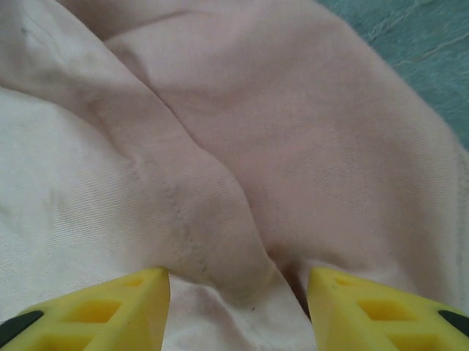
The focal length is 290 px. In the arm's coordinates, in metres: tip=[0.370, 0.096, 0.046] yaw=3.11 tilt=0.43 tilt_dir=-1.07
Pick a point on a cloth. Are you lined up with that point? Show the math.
Cloth: pixel (231, 144)
Going straight down, the gripper lands at: (240, 277)
Offset right in the picture ≈ -0.008 m
Offset up in the picture ≈ 0.045 m
Picture right, in the arm's axes = (cos(yaw), sin(yaw)) = (cos(3.11), sin(3.11)) = (-1.000, 0.032)
Picture up, in the arm's axes = (-sin(yaw), cos(yaw)) = (-0.032, -1.000)
Move = offset right × picture right + offset up × picture up = -0.008 × (-1.000, 0.032) + 0.045 × (-0.032, -1.000) = (0.007, -0.045) m
Target = tip + move = (0.370, 0.096) + (0.007, -0.045) = (0.377, 0.051) m
Distance to move = √(0.007² + (-0.045)²) = 0.046 m
Lined up (within 0.02 m)? 0.046 ≥ 0.02, so no
